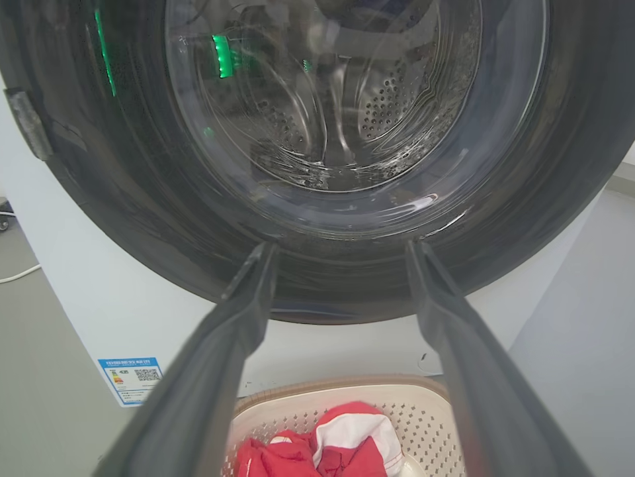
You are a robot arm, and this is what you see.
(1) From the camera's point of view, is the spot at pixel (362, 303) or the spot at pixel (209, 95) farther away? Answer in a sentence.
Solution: Between the spot at pixel (209, 95) and the spot at pixel (362, 303), the one lying at greater depth is the spot at pixel (362, 303).
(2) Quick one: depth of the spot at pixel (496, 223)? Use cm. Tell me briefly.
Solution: The depth of the spot at pixel (496, 223) is 31.0 cm.
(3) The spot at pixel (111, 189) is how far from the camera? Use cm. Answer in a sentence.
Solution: Along the camera's viewing axis, the spot at pixel (111, 189) is 26.2 cm out.
